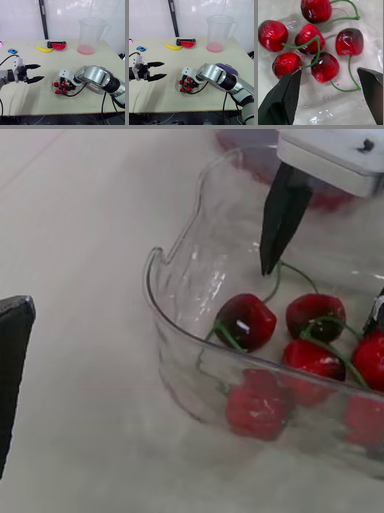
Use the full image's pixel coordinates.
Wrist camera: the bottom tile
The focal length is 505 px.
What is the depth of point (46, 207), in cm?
37.0
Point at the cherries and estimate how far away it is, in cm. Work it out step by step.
Location: (248, 320)
Edge pixels: (223, 307), (268, 341)
Apparent span = √((268 − 223)² + (341 − 307)²) = 56 px
Physical span ≈ 2.9 cm
Depth = focal length × physical span ÷ apparent span = 505 × 2.9 ÷ 56 = 26.2 cm
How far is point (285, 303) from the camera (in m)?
0.293
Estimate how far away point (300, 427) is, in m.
0.224
